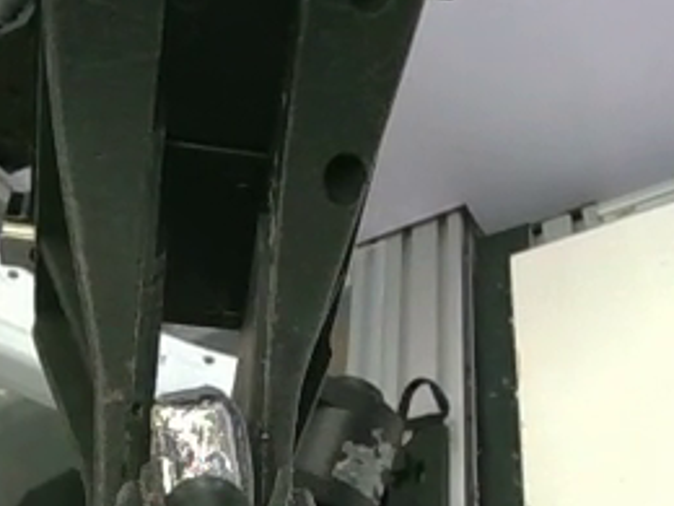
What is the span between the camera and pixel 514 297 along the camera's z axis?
27.51 inches

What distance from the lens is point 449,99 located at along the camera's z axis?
0.72m

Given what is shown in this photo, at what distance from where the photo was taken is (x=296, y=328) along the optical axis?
0.598 feet

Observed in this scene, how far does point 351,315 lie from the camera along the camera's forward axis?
770mm

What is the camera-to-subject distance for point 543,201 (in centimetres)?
77.4

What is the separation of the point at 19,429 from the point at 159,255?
768mm

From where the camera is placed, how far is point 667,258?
0.66 m

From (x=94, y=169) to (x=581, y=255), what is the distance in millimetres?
558

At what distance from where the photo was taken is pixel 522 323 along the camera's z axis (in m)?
0.68

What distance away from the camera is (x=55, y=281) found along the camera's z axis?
0.21 metres

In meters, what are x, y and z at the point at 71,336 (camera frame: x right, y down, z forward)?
(-0.055, 0.017, 0.208)

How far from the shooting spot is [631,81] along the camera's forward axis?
2.287ft

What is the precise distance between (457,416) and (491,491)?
0.06m

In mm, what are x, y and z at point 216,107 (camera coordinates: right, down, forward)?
(-24, -28, 205)

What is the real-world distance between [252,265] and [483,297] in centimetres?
51.8

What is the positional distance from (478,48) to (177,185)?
508mm

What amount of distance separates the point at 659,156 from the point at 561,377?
19.8 centimetres

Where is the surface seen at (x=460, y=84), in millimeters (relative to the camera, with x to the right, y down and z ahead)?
(82, -112, 712)
